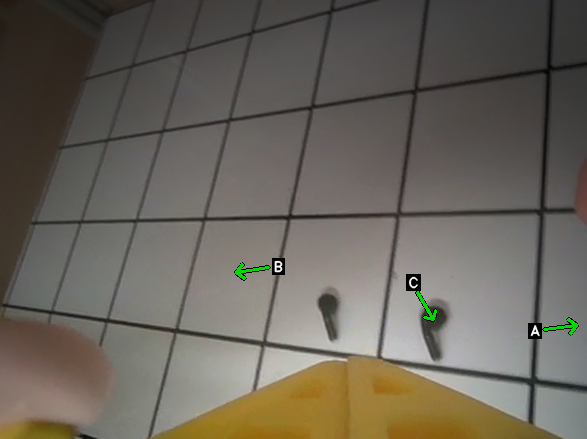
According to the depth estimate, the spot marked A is 12 inches from the camera.
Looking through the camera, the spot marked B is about 19 inches away.
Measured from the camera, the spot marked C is 14 inches away.
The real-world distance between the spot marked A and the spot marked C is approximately 3 inches.
